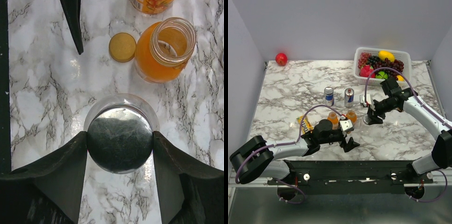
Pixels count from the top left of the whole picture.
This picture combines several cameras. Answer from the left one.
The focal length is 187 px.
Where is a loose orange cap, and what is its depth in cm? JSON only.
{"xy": [123, 47], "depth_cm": 25.9}
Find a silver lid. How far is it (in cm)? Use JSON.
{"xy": [120, 150], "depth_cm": 14.0}
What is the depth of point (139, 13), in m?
0.265
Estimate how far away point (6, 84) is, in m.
0.281
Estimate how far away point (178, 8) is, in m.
0.265
